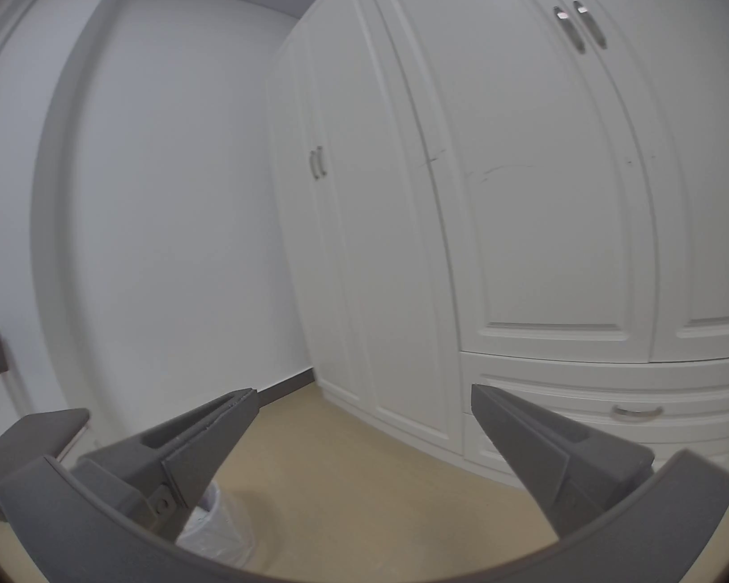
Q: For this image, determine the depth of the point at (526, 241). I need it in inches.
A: about 14 inches
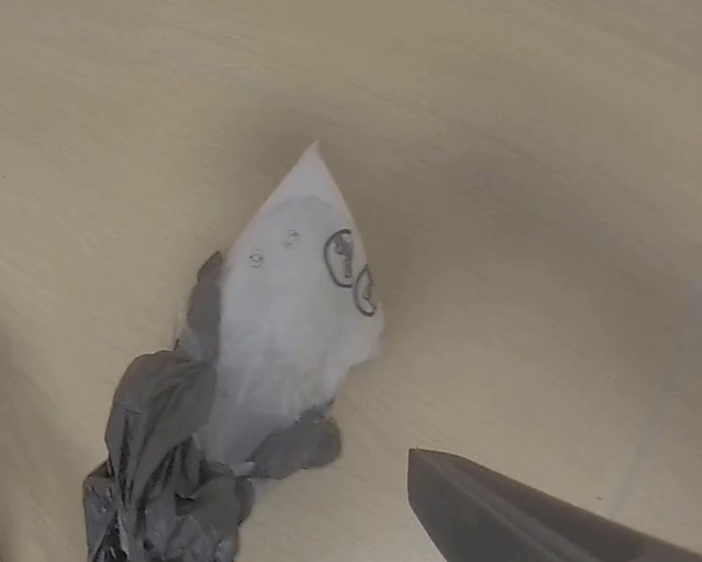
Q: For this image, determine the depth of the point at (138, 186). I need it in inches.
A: about 11 inches
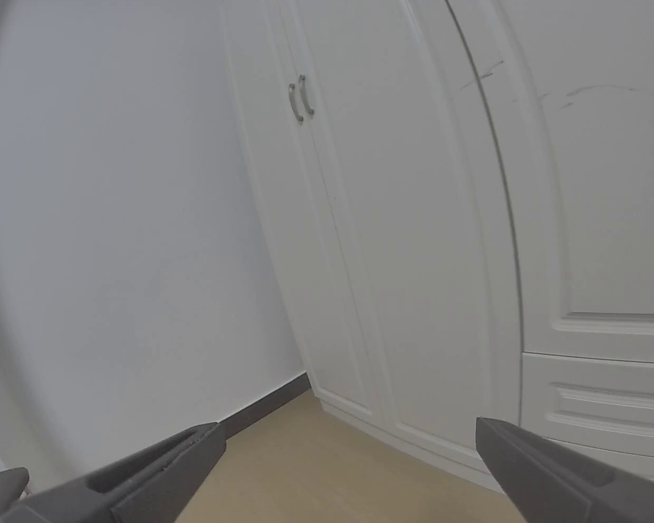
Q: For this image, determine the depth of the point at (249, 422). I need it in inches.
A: about 42 inches
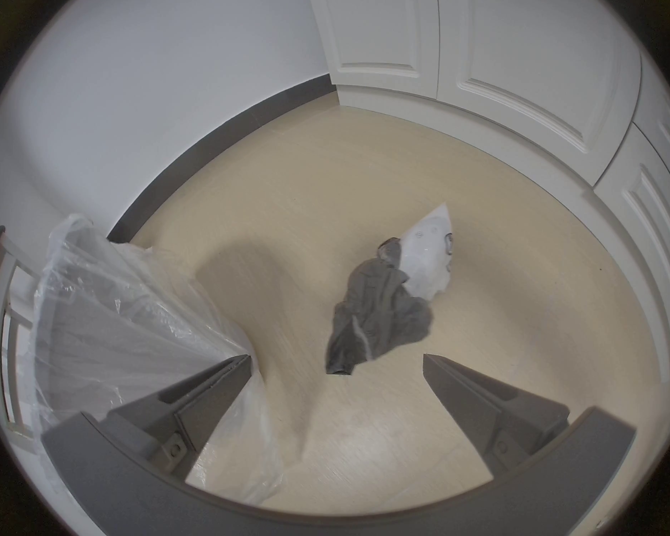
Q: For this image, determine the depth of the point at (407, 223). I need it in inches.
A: about 11 inches
